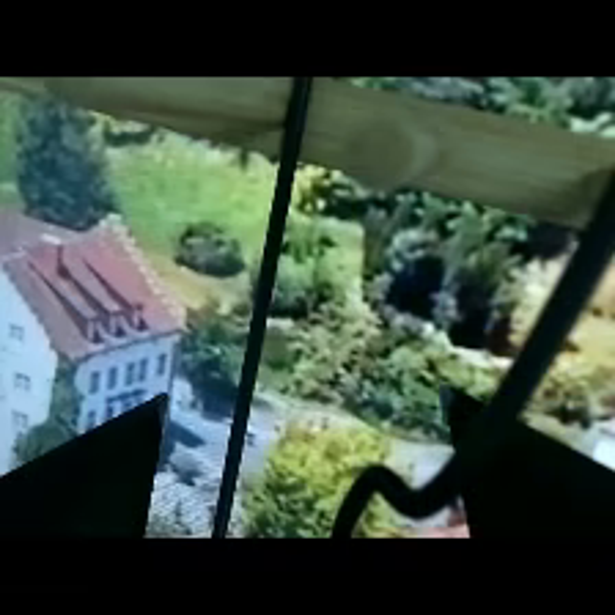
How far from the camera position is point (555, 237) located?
174 millimetres

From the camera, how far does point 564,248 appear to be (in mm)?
174
